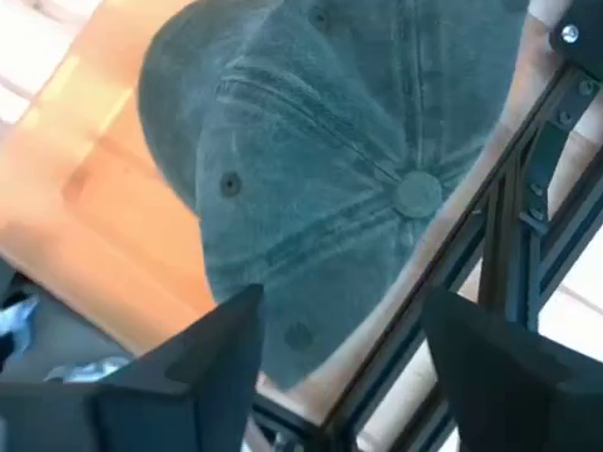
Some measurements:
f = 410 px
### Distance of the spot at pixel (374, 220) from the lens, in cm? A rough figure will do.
around 12 centimetres

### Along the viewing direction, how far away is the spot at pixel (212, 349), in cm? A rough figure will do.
around 7 centimetres

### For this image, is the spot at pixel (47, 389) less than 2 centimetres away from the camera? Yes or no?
no

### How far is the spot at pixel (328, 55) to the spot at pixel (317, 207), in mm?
around 41 millimetres

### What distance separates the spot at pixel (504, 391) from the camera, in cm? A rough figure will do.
around 7 centimetres

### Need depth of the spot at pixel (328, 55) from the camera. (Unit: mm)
around 109 millimetres

